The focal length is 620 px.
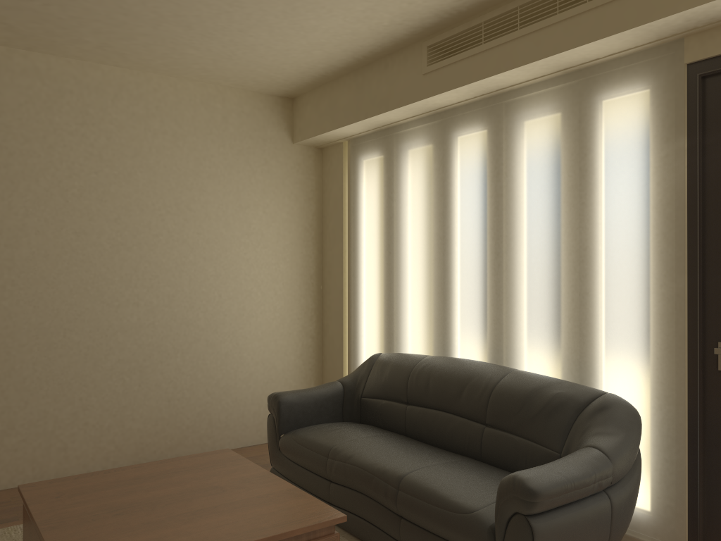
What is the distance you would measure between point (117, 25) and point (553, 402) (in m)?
3.39

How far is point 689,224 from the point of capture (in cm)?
298

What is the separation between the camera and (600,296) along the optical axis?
11.0 feet

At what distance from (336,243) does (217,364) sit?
1.45 metres

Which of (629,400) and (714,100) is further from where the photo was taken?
(629,400)

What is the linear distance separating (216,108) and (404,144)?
1.61 meters

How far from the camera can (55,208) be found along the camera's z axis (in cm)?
442

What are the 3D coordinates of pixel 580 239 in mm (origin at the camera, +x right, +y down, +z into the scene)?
(1217, -173, 3454)

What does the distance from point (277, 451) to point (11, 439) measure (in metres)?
1.83

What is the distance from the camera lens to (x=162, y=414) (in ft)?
15.9

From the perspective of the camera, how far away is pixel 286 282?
5.48m

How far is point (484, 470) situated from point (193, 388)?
2676 mm

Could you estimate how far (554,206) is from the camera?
359cm

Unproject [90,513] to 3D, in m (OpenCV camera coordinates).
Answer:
(-1.11, 1.00, 2.56)

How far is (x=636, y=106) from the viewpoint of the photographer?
3.18 meters

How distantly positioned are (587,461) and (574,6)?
238 cm

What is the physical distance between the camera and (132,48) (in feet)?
14.0

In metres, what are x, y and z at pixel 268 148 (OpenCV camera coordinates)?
(-0.79, -1.05, 5.39)

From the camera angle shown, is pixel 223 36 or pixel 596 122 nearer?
pixel 596 122

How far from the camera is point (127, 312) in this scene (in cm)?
470

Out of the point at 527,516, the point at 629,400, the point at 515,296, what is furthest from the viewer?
the point at 515,296

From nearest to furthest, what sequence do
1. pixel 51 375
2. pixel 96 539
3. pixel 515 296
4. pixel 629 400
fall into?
pixel 96 539, pixel 629 400, pixel 515 296, pixel 51 375

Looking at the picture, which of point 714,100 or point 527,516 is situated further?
point 714,100
